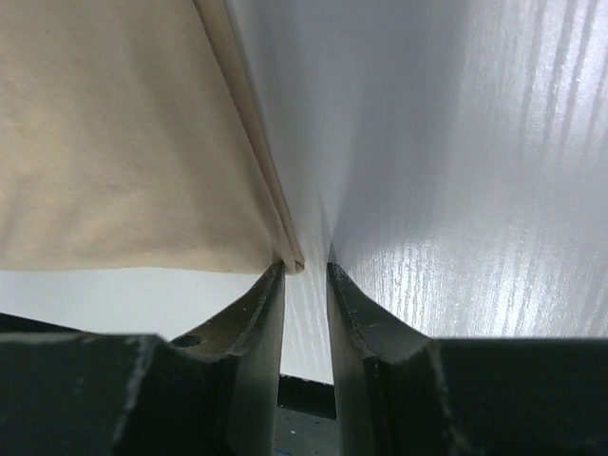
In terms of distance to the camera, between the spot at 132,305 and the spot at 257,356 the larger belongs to the spot at 132,305.
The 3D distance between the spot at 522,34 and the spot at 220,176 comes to 9.8 centimeters.
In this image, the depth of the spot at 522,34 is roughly 8.8 centimeters.
